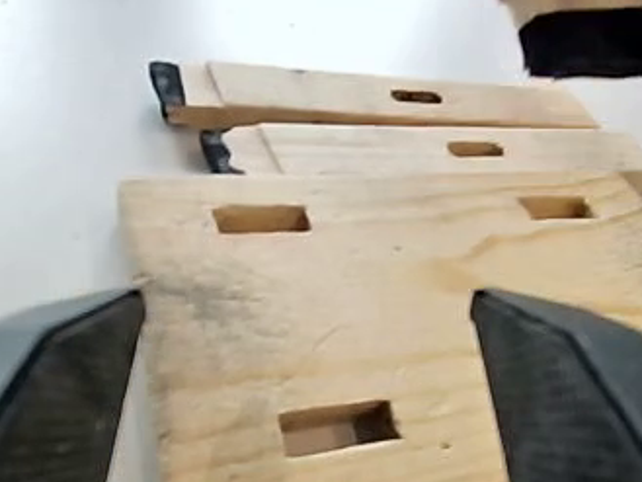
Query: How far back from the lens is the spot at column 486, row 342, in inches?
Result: 4.0 inches
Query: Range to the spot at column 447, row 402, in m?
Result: 0.177 meters
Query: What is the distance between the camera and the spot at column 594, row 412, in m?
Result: 0.065 meters
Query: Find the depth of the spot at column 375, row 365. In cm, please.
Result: 17.8 centimeters
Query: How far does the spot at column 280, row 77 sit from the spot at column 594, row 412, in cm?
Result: 25.2 centimeters
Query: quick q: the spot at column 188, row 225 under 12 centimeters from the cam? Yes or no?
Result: no
